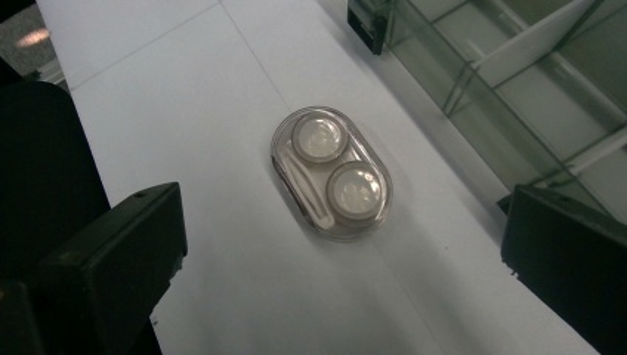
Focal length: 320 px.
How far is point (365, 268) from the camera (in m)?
0.144
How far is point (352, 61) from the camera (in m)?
0.173
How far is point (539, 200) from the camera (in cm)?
7.8
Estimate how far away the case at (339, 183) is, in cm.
14.4
